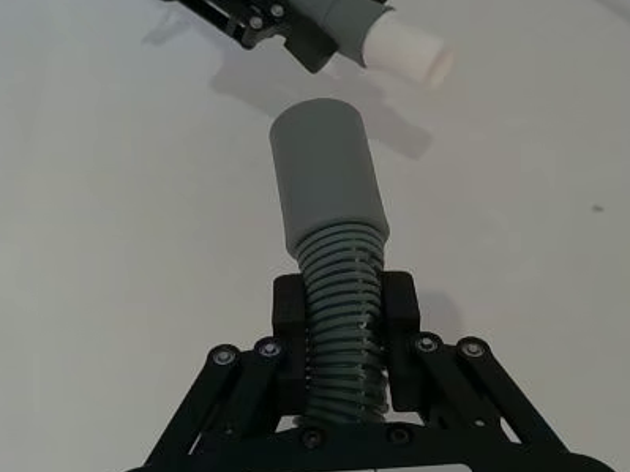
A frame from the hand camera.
### what is the distance from camera to the point at (480, 81) minus the distance to the point at (119, 314)
[1] 172 millimetres
[2] 85 millimetres
2

### What depth would a depth sensor at the camera report for the point at (112, 253)?
[1] 290 millimetres
[2] 511 millimetres
[3] 164 millimetres
1

### Compare the depth of the point at (506, 199) and the point at (540, 71). Which is farther?
[1] the point at (540, 71)
[2] the point at (506, 199)
1

